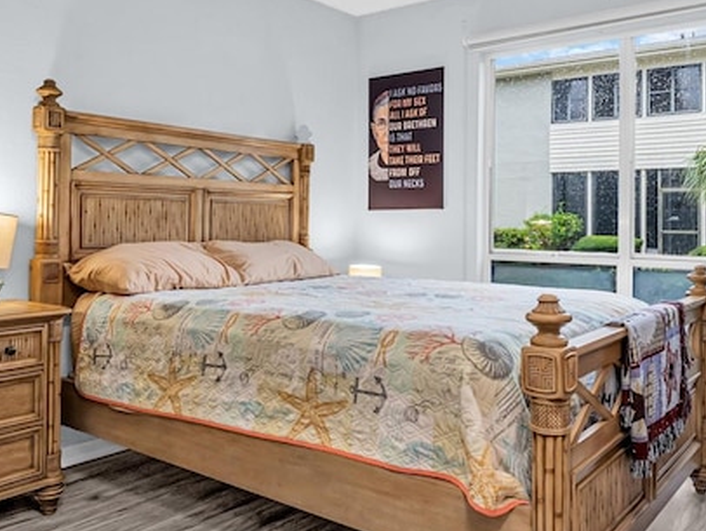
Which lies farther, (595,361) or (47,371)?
(47,371)

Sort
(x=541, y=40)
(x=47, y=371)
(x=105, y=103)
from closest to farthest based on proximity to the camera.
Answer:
1. (x=47, y=371)
2. (x=105, y=103)
3. (x=541, y=40)

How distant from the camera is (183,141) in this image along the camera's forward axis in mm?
3835

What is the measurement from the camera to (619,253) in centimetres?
403

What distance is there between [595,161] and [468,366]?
8.71 ft

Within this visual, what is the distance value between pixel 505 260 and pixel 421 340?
264cm

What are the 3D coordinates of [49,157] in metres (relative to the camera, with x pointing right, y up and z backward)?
(-1.42, 0.51, -3.23)

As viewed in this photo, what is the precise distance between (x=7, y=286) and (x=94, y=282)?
0.40m

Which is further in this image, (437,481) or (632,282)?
(632,282)

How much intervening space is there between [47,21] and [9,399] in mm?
1773

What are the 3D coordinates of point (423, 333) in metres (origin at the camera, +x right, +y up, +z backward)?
(0.21, -0.20, -2.06)

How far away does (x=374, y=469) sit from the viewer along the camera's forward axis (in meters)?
2.12

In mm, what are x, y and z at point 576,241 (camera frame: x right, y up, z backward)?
(1374, 152, -4226)

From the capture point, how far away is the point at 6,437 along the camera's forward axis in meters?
2.71

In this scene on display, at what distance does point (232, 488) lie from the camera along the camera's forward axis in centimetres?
310

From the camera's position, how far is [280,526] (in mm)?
2705

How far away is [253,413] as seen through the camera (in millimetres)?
2447

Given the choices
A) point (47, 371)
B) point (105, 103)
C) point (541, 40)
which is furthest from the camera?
point (541, 40)

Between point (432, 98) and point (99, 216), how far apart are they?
236 centimetres

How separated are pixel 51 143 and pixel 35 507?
1591 mm

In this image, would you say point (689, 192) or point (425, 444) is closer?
point (425, 444)

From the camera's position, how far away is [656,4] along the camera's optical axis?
3.72 metres

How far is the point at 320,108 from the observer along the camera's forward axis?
4.81 meters
